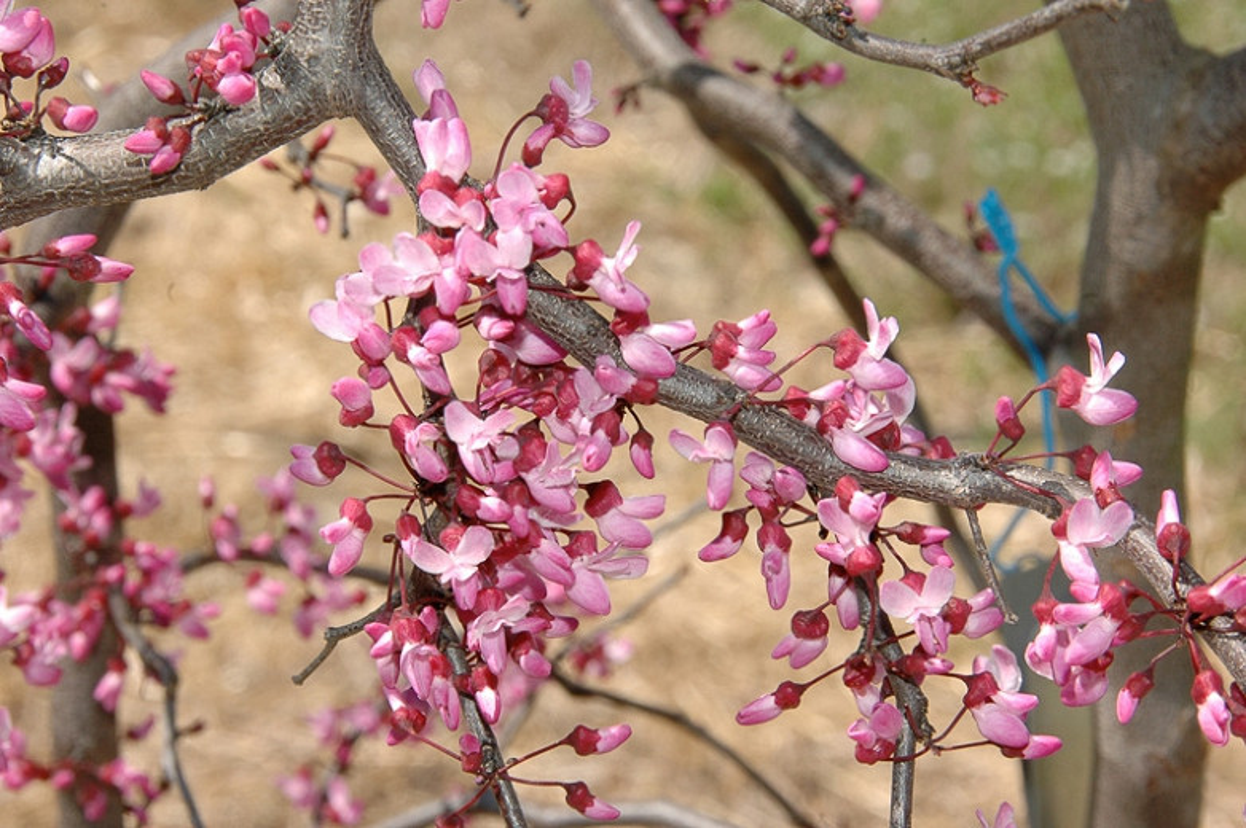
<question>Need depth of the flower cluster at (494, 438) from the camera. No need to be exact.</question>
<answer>The camera is 29 cm from the flower cluster at (494, 438).</answer>
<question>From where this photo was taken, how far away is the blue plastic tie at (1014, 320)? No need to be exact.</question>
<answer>The camera is 46 cm from the blue plastic tie at (1014, 320).</answer>
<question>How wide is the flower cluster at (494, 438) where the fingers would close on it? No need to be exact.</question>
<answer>5 cm</answer>
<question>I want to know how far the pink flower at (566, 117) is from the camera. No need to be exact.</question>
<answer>Looks like 30 cm.</answer>
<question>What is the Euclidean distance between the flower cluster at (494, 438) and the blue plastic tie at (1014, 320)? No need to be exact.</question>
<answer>They're about 21 cm apart.</answer>
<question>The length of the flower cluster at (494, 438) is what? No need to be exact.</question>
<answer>Around 10 cm, longest side.</answer>
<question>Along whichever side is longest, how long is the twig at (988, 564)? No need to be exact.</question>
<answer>Somewhere around 2 cm.</answer>
